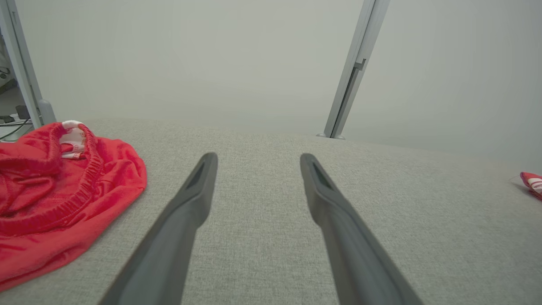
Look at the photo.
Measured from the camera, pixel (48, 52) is 61.6 cm away.
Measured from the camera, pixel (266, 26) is 59.9 cm away.
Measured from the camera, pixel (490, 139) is 78.9 cm away.
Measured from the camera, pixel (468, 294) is 20.4 cm away.
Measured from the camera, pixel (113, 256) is 18.5 cm away.
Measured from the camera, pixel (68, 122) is 26.8 cm away.
